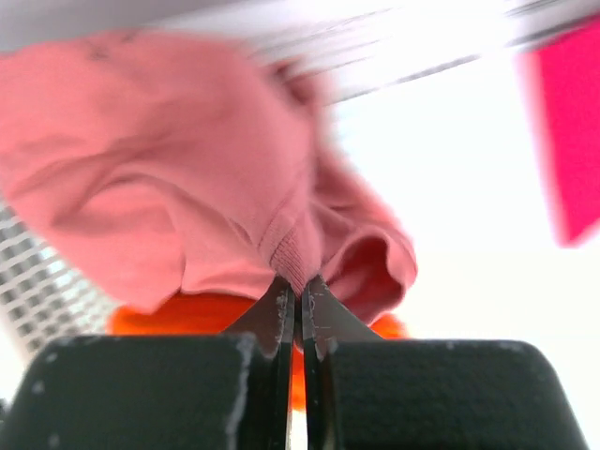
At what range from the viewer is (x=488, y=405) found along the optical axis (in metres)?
0.030

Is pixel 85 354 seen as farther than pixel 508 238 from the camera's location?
No

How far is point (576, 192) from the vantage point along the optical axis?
16.05 inches

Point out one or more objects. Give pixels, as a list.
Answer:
- salmon-pink t-shirt (178,178)

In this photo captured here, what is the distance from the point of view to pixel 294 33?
29.1 centimetres

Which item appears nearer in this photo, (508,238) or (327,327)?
(327,327)

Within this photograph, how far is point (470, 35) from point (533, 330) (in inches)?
14.41

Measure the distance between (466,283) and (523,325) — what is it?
11.7 cm

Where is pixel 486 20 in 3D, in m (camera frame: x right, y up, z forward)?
(0.164, 0.184, 0.325)

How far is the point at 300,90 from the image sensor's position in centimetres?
30.2

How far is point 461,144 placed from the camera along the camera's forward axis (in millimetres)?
358

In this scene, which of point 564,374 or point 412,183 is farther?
point 564,374

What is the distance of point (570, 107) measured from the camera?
38.5 centimetres

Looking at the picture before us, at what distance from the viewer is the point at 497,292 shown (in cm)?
43.2

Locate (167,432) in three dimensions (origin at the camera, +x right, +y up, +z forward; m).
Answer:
(-0.011, -0.017, 0.029)

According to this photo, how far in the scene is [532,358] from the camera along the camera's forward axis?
1.28 inches

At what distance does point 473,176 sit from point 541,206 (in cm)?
9.6

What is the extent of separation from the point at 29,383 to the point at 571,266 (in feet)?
1.865
